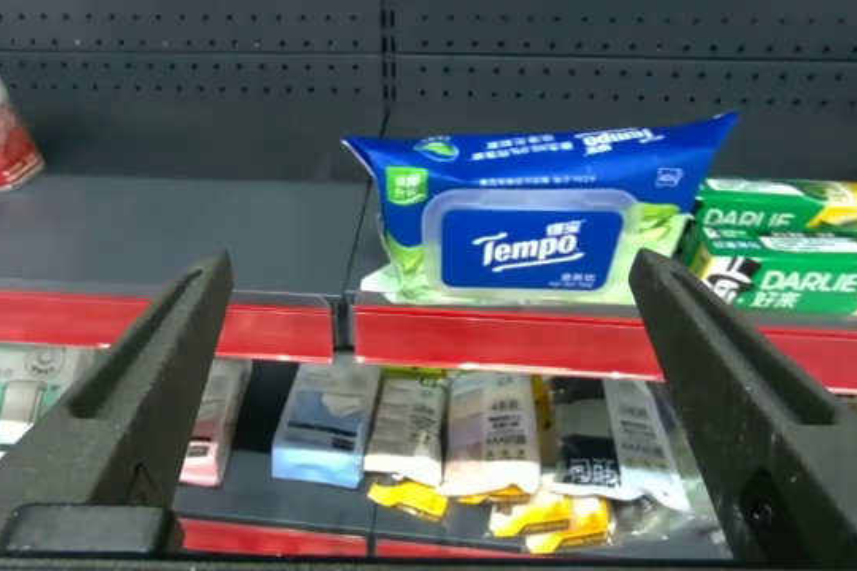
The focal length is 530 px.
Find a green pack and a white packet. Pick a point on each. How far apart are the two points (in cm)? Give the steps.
Green pack: at (826, 272), depth ≈ 28.5 cm
White packet: at (491, 429), depth ≈ 65.2 cm
Difference in the image plane ≈ 21.7 cm
Depth difference = 65.2 - 28.5 = 36.7 cm
Total distance = sqrt(difference in the image plane^2 + depth difference^2) = sqrt(21.7^2 + 36.7^2) = 42.6 cm
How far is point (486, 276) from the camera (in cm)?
29.4
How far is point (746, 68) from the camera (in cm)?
48.8
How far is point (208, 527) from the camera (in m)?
0.649
